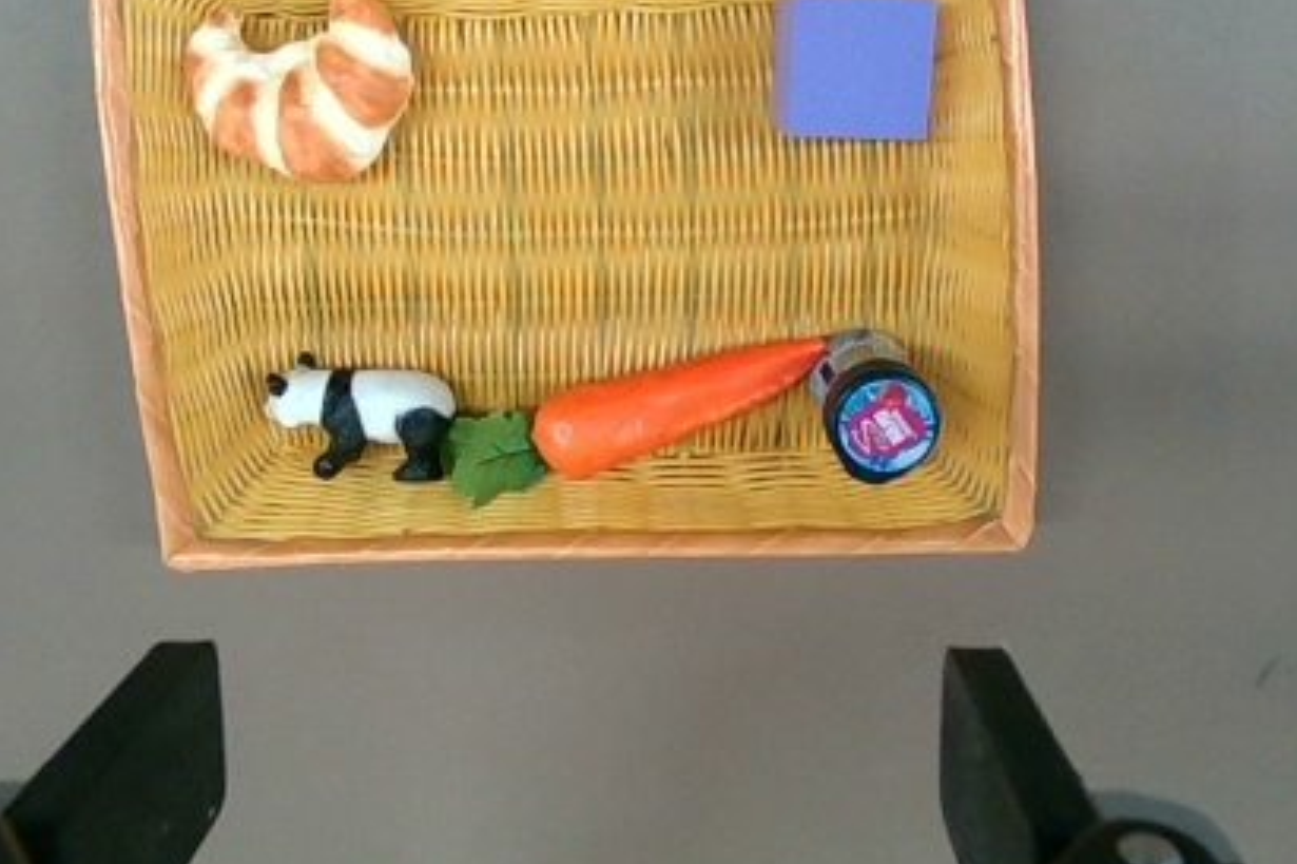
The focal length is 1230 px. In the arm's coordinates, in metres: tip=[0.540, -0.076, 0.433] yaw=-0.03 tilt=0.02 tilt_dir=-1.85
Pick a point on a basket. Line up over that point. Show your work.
Basket: pixel (589, 204)
Where the gripper would land: (643, 289)
Offset right in the picture: about -0.025 m
Offset up in the picture: about 0.041 m
Picture right, in the arm's axes = (cos(yaw), sin(yaw)) = (cos(-0.03), sin(-0.03)) = (1.000, -0.030)
Picture up, in the arm's axes = (-sin(yaw), cos(yaw)) = (0.030, 1.000)
Move = offset right * picture right + offset up * picture up = -0.025 * (1.000, -0.030) + 0.041 * (0.030, 1.000) = (-0.024, 0.042) m
New position = tip + move = (0.540, -0.076) + (-0.024, 0.042) = (0.516, -0.034) m
Distance to move = sqrt((-0.024)^2 + 0.042^2) = 0.048 m
Lined up to begin with (within 0.02 m)? 0.048 >= 0.02, so no
